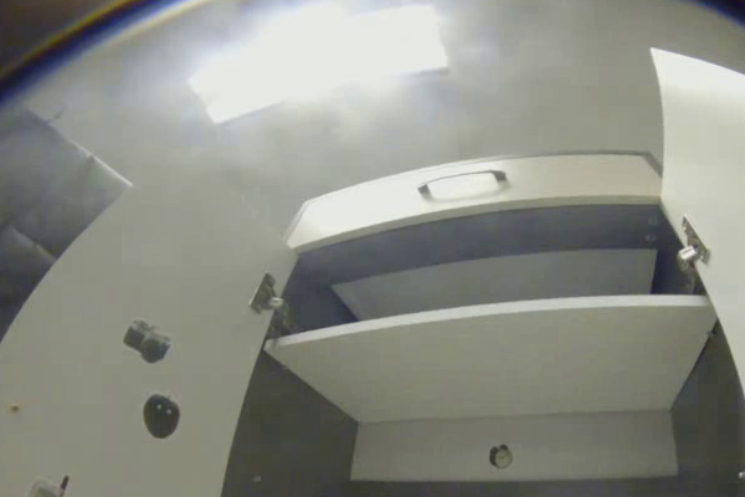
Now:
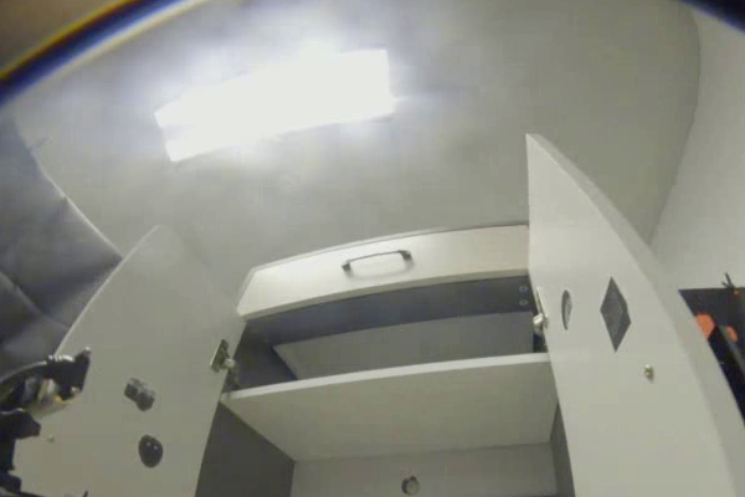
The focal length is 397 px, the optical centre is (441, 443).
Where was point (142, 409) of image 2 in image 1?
[150, 360]
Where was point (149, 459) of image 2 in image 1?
[159, 426]
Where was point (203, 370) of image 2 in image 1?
[240, 311]
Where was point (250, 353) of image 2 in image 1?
[302, 293]
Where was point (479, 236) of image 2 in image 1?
[587, 161]
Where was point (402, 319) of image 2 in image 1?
[497, 251]
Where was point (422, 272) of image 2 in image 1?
[521, 193]
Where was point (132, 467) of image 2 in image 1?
[135, 438]
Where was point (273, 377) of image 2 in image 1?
[331, 319]
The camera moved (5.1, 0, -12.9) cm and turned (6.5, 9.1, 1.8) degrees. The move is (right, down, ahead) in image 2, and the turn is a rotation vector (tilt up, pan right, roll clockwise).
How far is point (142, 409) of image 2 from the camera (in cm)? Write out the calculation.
Match in image 1: (150, 360)
Lens distortion: too large to triangulate
Estimated depth ~ 36.6 cm
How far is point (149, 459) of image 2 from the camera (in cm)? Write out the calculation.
Match in image 1: (159, 426)
Lens distortion: too large to triangulate
Estimated depth ~ 37.4 cm
